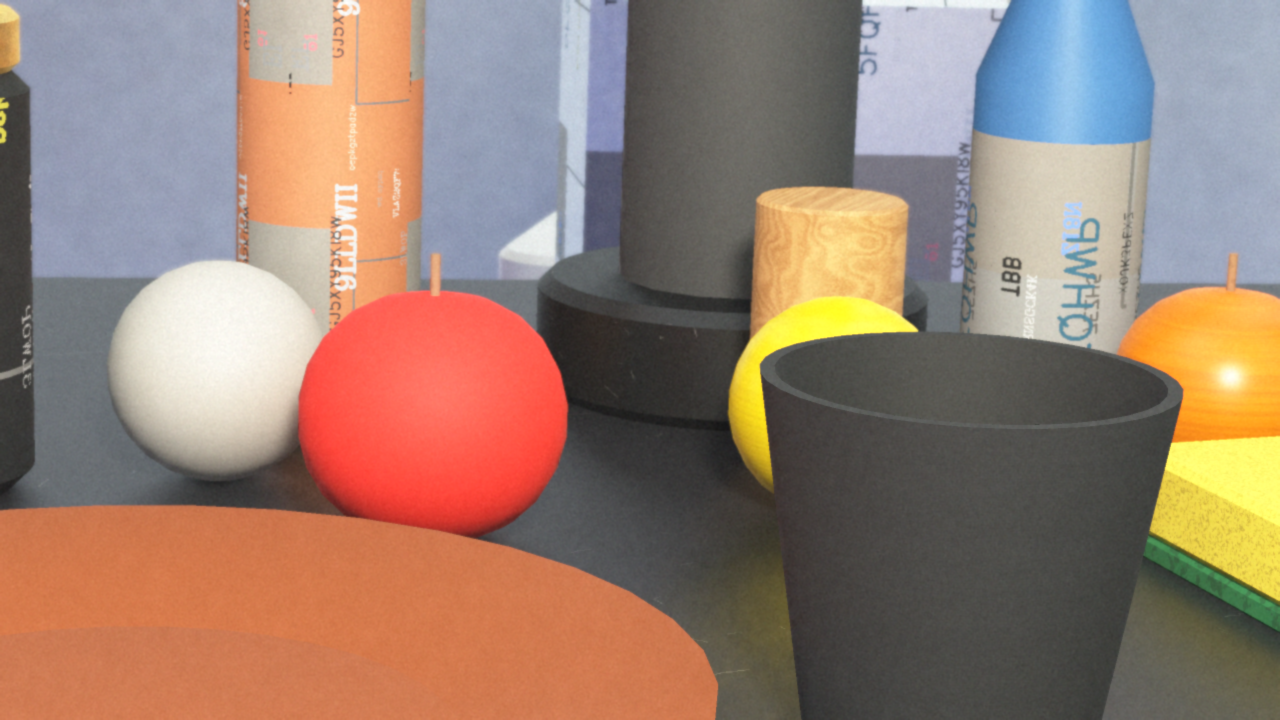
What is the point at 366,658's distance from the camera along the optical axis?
1.966 ft

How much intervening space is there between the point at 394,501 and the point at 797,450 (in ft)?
0.531

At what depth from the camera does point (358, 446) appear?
669 millimetres

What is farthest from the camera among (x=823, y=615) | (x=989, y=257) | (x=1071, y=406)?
(x=989, y=257)

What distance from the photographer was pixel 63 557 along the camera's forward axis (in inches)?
24.98

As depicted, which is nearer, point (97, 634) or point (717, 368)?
point (97, 634)

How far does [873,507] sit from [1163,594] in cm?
17.5

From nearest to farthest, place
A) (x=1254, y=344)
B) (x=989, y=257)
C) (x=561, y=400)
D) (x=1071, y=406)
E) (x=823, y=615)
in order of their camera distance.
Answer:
(x=823, y=615) < (x=1071, y=406) < (x=561, y=400) < (x=1254, y=344) < (x=989, y=257)

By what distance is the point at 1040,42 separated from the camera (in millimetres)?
777

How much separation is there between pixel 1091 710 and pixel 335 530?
0.189 m

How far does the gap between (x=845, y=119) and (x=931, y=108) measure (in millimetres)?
1000

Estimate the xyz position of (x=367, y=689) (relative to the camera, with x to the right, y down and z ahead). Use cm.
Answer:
(-5.6, 6.8, 58.0)

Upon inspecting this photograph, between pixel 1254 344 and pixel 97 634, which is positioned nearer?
pixel 97 634

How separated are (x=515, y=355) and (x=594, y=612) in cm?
9.8

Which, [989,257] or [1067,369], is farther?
[989,257]

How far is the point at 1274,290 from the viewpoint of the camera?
105.8 cm

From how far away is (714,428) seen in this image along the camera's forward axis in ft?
2.684

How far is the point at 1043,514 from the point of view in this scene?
52.2cm

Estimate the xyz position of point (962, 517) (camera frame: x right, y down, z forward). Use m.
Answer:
(0.060, 0.029, 0.521)

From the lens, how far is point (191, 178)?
3483 mm

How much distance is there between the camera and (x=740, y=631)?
2.096 ft

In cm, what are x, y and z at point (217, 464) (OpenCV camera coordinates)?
(-10.9, 2.7, 72.9)

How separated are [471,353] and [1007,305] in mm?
187
